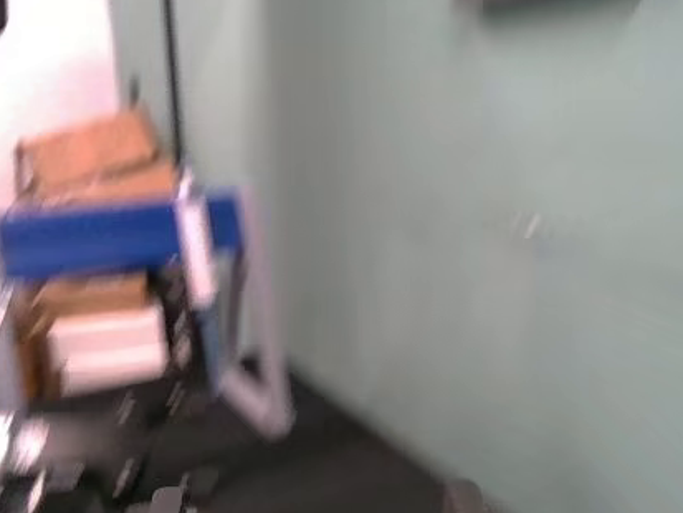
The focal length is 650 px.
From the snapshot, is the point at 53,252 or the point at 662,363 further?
the point at 662,363

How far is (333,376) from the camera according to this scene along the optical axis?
1.426 m

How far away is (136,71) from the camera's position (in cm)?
241.4

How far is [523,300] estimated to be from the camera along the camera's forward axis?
3.029ft

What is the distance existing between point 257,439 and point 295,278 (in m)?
0.793

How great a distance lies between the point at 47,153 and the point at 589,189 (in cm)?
152.8

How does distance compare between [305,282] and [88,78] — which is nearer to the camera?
[305,282]

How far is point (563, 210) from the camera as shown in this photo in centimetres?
84.6

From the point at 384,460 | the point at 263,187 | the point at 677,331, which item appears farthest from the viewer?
the point at 263,187

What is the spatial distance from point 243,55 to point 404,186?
67.2cm

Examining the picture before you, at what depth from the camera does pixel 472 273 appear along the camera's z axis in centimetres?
100.3

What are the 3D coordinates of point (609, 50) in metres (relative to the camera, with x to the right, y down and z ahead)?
(0.296, -0.229, 0.761)

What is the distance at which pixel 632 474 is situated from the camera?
81.4 centimetres

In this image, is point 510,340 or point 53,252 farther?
point 510,340

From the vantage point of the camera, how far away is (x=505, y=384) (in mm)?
975

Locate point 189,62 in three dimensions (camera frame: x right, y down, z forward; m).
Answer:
(-0.444, -0.566, 1.876)

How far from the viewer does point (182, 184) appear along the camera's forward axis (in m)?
0.690

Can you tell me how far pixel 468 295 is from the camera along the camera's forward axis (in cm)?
101.4

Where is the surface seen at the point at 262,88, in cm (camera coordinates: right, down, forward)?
(-18.6, -38.9, 151.1)

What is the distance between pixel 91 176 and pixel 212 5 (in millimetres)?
594

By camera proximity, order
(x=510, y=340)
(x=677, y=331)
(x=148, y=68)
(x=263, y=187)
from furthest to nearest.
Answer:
(x=148, y=68)
(x=263, y=187)
(x=510, y=340)
(x=677, y=331)

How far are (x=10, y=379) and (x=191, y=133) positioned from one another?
1456 mm

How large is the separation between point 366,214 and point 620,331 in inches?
21.12
